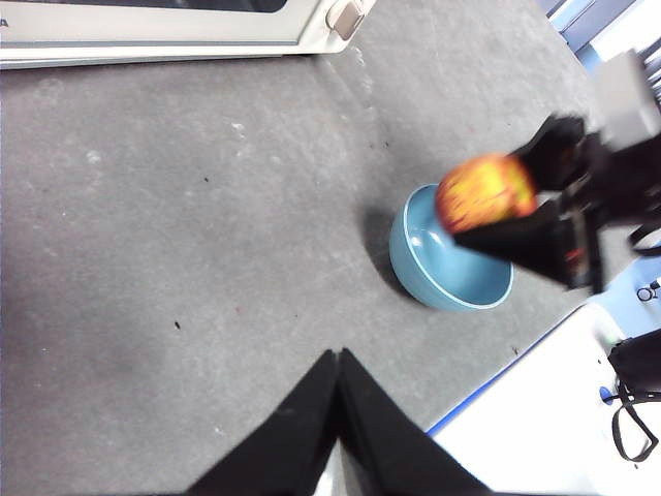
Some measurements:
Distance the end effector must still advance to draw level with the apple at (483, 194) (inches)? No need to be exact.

8 inches

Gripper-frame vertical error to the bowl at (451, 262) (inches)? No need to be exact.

down 4 inches

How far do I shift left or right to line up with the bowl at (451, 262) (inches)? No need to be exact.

right 4 inches

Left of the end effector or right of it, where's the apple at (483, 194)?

right

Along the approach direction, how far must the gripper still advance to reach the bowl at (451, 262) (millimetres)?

325 millimetres

